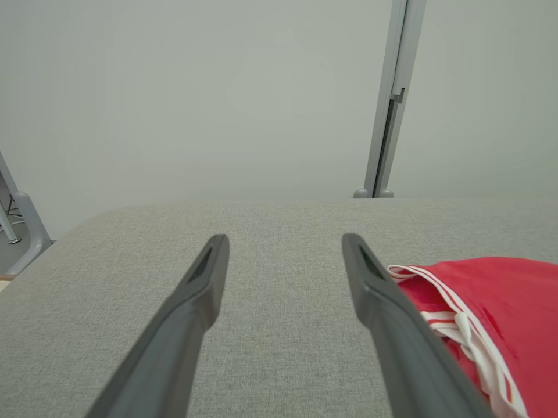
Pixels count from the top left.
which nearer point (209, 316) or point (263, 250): point (209, 316)
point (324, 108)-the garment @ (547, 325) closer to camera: garment @ (547, 325)
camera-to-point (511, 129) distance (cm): 71.8
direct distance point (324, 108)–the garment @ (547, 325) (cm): 62.9
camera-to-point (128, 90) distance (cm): 69.7
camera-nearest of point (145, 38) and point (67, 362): point (67, 362)
